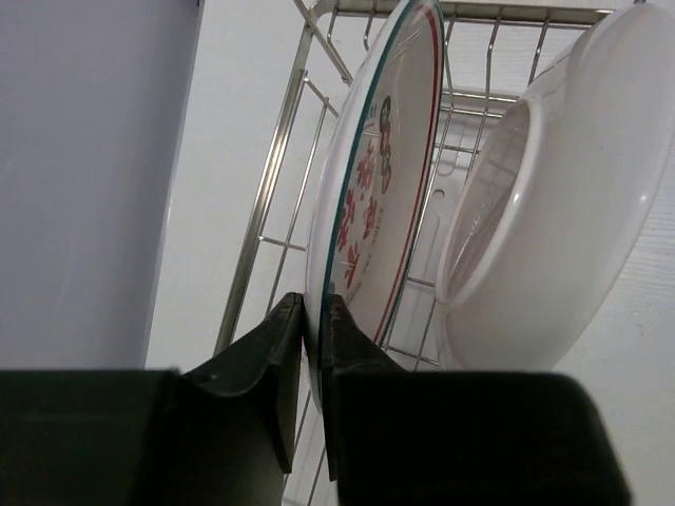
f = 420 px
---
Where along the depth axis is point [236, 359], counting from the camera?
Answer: 8.6 cm
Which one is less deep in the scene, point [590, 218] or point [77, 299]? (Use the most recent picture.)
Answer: point [590, 218]
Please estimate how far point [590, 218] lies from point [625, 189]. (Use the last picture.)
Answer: 1.2 cm
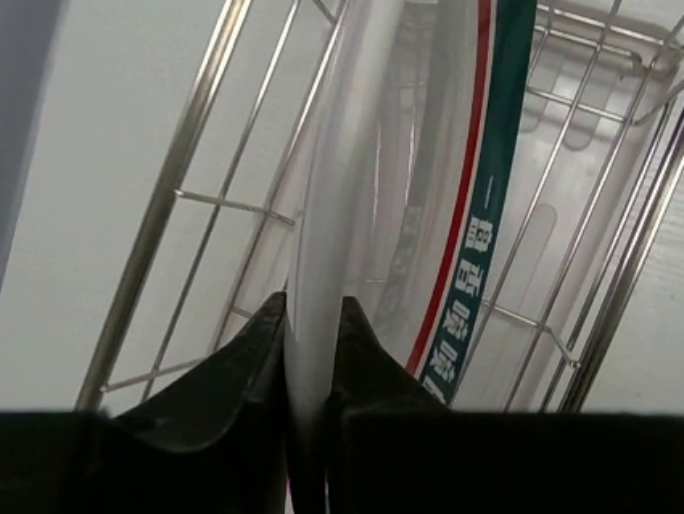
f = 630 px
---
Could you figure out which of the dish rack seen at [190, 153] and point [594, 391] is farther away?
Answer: point [594, 391]
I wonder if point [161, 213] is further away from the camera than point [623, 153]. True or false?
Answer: false
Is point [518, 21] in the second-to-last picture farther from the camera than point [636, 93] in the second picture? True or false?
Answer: false
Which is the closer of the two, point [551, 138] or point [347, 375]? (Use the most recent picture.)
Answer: point [347, 375]
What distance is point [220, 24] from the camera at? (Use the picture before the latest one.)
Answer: 45.5 cm
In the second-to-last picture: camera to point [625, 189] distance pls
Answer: 12.0 cm
